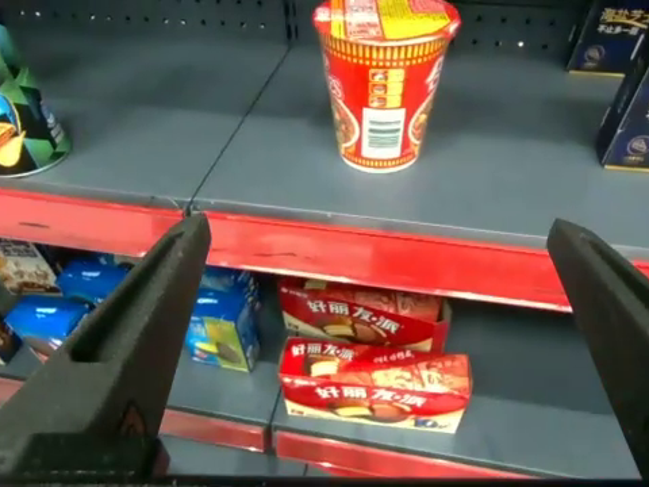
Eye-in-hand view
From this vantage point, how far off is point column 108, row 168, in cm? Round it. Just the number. 36
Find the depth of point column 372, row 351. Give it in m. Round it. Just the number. 0.57
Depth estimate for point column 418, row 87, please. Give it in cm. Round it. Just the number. 29
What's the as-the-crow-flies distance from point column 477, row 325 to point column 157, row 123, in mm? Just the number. 543
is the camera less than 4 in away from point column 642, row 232 no
